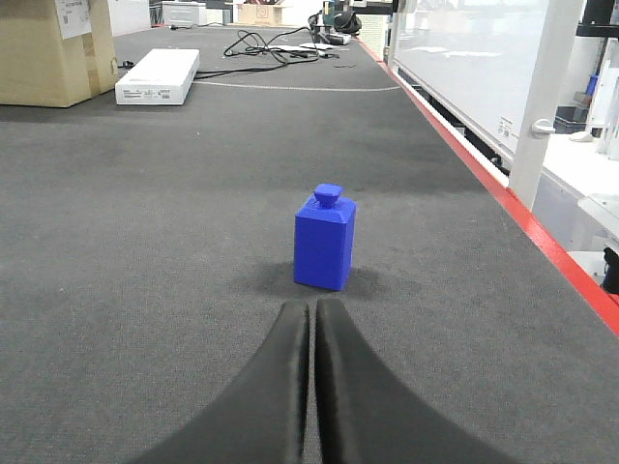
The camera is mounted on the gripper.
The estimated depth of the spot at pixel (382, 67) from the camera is 1709 mm.
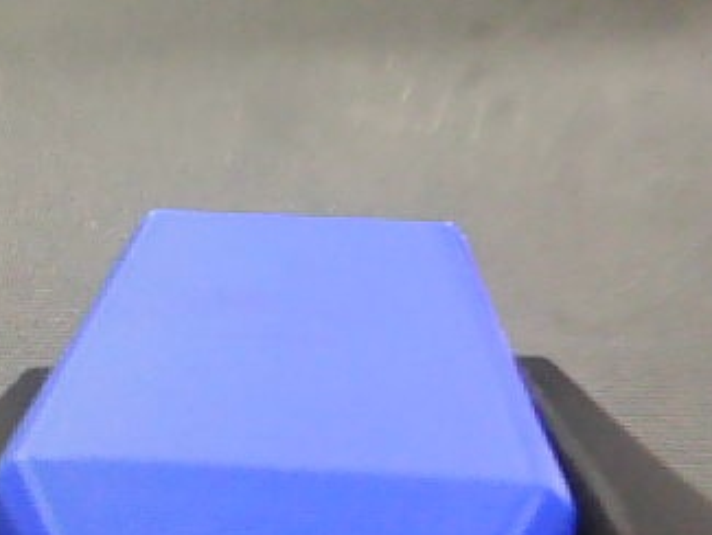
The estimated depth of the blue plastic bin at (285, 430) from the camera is 95 mm.
